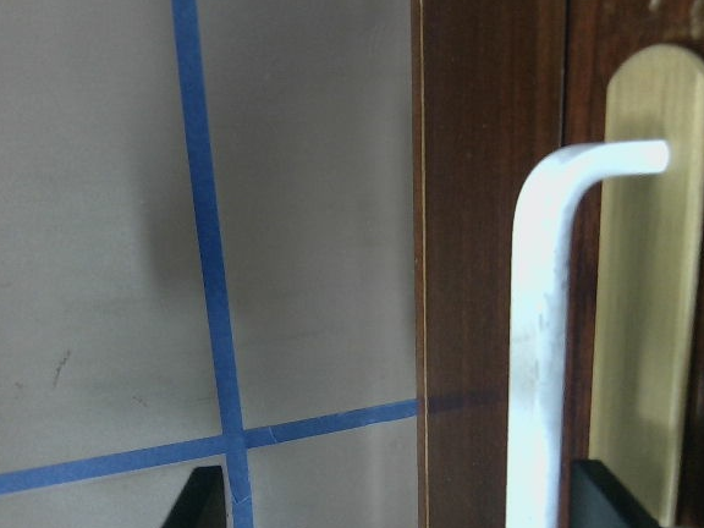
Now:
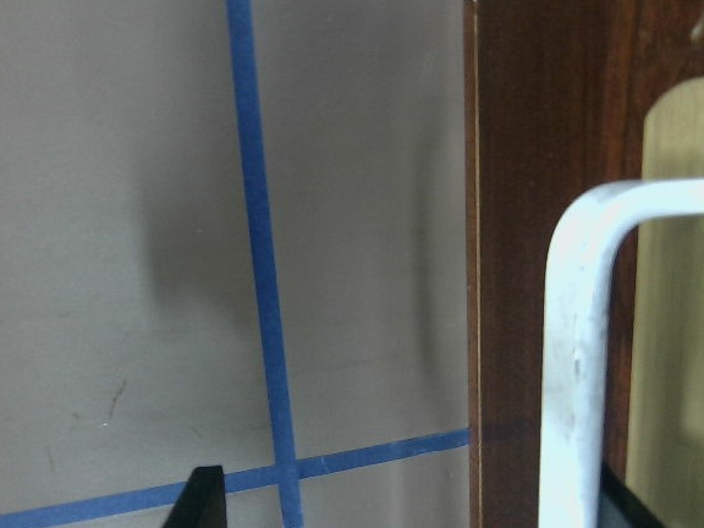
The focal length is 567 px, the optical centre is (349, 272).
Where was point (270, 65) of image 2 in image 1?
[213, 35]
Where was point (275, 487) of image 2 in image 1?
[223, 456]
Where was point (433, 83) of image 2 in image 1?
[379, 57]
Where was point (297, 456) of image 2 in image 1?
[244, 426]
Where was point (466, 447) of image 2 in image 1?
[414, 418]
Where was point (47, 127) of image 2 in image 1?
out of view
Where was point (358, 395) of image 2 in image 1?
[306, 366]
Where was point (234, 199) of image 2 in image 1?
[177, 170]
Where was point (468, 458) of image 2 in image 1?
[416, 429]
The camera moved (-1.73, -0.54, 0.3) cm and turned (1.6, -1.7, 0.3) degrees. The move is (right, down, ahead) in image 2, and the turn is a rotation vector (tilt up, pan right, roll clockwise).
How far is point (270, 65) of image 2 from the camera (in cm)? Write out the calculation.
Match in image 1: (213, 35)
Lens distortion: small
Without the rotation = (213, 35) rotated by (-1.6, 1.7, -0.3) degrees = (231, 56)
Disparity in x = 231 − 270 = -39 px
Pixels from centre = 231 − 349 = -118 px
Depth = (focal length × move right − pixels from centre × move ahead) / disparity = (567 × (-1.73) − (-118) × 0.3) / (-39) = (-980.91 − (-35.4)) / (-39) = -945.51 / (-39) = 24.2 cm
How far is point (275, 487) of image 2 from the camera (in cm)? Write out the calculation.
Match in image 1: (223, 456)
Lens distortion: small
Without the rotation = (223, 456) rotated by (-1.6, 1.7, -0.3) degrees = (240, 473)
Disparity in x = 240 − 275 = -35 px
Pixels from centre = 240 − 349 = -109 px
Depth = (focal length × move right − pixels from centre × move ahead) / disparity = (567 × (-1.73) − (-109) × 0.3) / (-35) = (-980.91 − (-32.7)) / (-35) = -948.21 / (-35) = 27.1 cm
